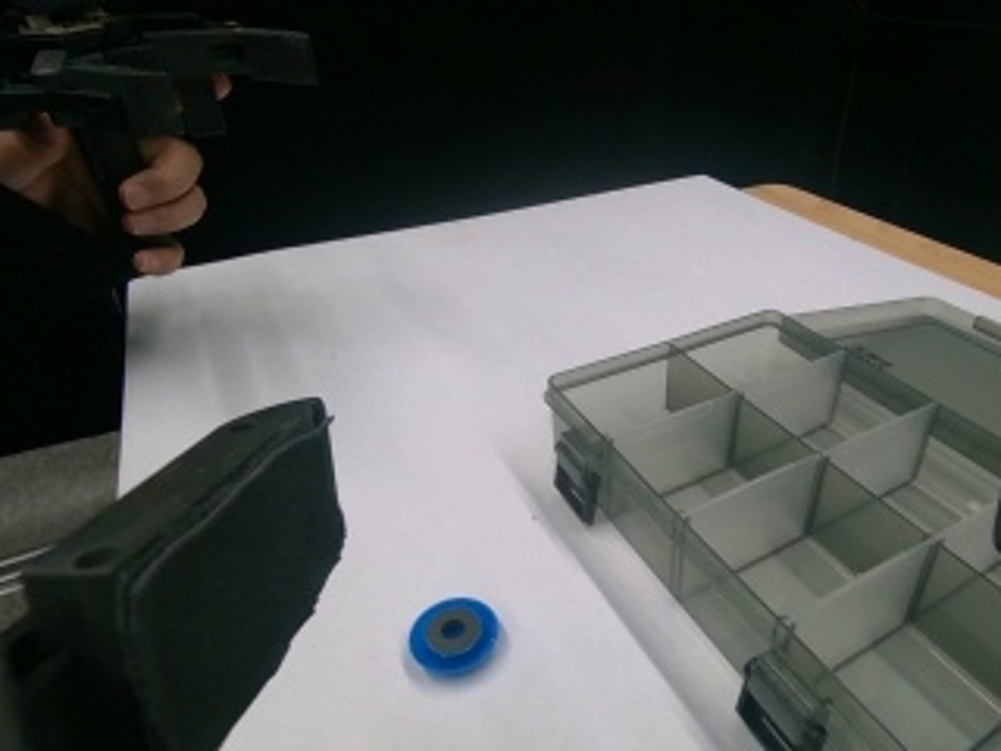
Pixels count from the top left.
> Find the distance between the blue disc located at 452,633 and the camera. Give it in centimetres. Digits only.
22.7
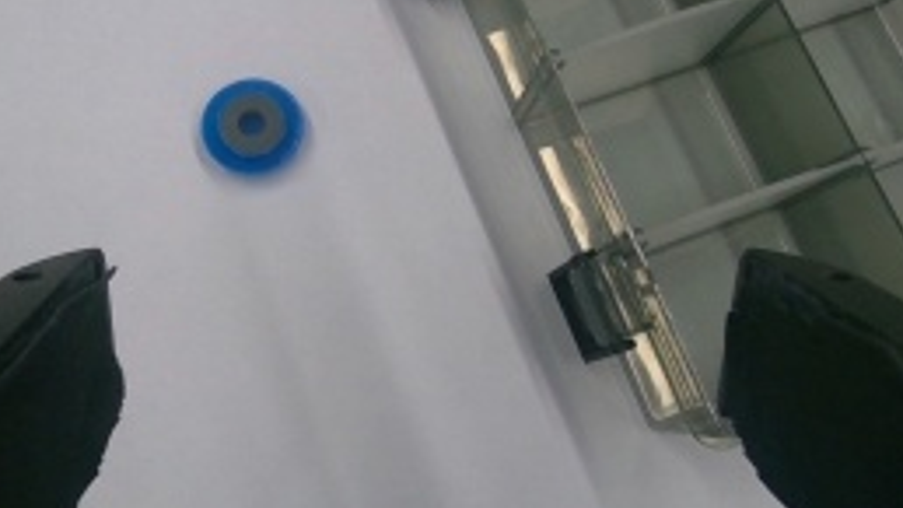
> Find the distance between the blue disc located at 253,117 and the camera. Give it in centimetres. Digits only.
21.8
